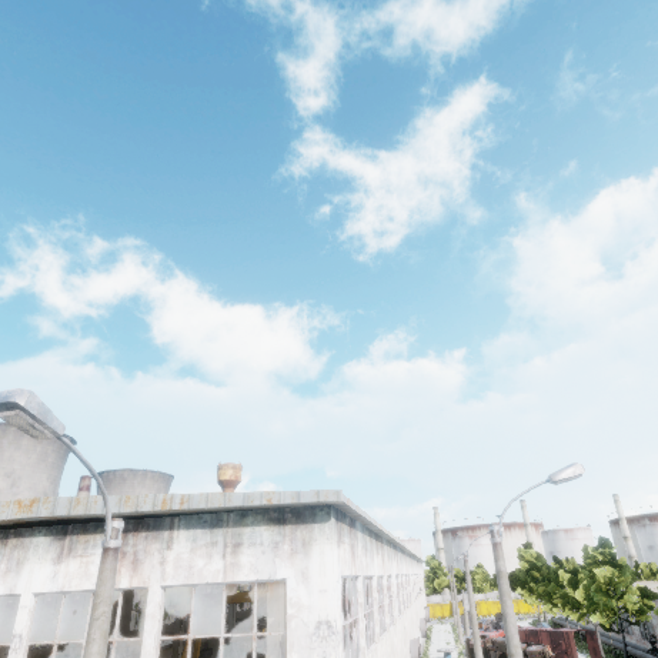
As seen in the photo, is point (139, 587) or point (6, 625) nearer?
point (139, 587)

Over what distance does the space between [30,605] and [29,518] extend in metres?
2.50

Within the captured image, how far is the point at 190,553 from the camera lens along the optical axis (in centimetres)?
1275

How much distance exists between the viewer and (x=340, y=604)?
11894 mm

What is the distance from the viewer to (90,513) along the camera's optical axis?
13390mm

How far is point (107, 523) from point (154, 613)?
285 inches

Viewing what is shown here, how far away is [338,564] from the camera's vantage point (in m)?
12.4

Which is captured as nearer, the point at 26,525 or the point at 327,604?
the point at 327,604

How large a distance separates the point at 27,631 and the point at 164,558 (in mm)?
4506

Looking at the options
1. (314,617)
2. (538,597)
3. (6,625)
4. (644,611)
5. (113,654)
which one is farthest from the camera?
(538,597)

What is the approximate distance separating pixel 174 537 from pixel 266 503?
3154 mm

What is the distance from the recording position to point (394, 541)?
88.2 ft

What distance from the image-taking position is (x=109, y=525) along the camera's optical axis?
23.0 ft

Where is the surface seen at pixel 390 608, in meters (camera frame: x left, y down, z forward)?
(-3.54, 16.31, 24.17)

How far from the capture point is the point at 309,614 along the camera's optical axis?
11242 millimetres

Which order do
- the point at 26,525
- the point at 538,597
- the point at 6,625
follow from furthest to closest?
1. the point at 538,597
2. the point at 6,625
3. the point at 26,525

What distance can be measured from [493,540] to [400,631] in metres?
20.7

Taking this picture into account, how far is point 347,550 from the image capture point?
13.9 meters

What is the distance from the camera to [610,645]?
126 feet

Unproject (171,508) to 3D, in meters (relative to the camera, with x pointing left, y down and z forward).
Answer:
(4.49, 5.37, 12.89)

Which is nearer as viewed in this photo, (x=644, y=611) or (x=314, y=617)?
(x=314, y=617)

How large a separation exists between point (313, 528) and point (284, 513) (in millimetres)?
974

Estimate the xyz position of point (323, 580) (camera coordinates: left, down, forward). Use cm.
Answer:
(14, 692, 1158)
